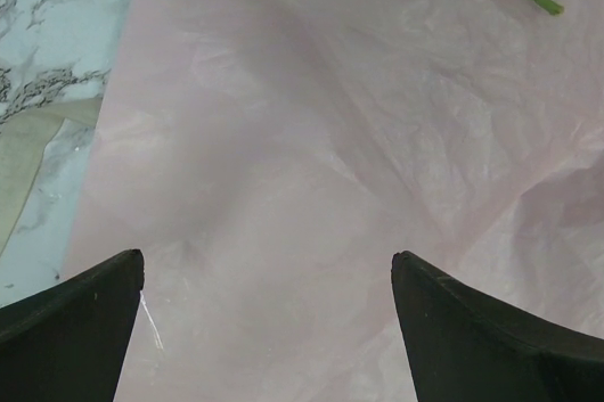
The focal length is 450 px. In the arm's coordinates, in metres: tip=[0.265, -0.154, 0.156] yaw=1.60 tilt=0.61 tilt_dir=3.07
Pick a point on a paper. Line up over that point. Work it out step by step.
Paper: pixel (333, 99)
Where the gripper would land: (259, 174)
Offset right in the picture: about 0.046 m
Offset up in the picture: about 0.047 m
Picture right, in the arm's axes = (cos(yaw), sin(yaw)) = (cos(1.60), sin(1.60)) = (-0.029, 1.000)
Picture up, in the arm's axes = (-sin(yaw), cos(yaw)) = (-1.000, -0.029)
Move = offset right * picture right + offset up * picture up = 0.046 * (-0.029, 1.000) + 0.047 * (-1.000, -0.029) = (-0.048, 0.045) m
Goal = tip + move = (0.265, -0.154) + (-0.048, 0.045) = (0.217, -0.109) m
Length of the move = sqrt((-0.048)^2 + 0.045^2) = 0.066 m
Already lined up (within 0.02 m)? 0.066 >= 0.02, so no
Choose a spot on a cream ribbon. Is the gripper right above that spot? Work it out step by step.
Cream ribbon: pixel (14, 164)
Where the gripper would land: (259, 174)
Offset right in the picture: about -0.151 m
Offset up in the picture: about 0.009 m
Picture right, in the arm's axes = (cos(yaw), sin(yaw)) = (cos(1.60), sin(1.60)) = (-0.029, 1.000)
Picture up, in the arm's axes = (-sin(yaw), cos(yaw)) = (-1.000, -0.029)
Move = offset right * picture right + offset up * picture up = -0.151 * (-0.029, 1.000) + 0.009 * (-1.000, -0.029) = (-0.005, -0.151) m
Goal = tip + move = (0.265, -0.154) + (-0.005, -0.151) = (0.260, -0.305) m
Length of the move = sqrt((-0.005)^2 + (-0.151)^2) = 0.151 m
Lined up (within 0.02 m)? 0.151 >= 0.02, so no
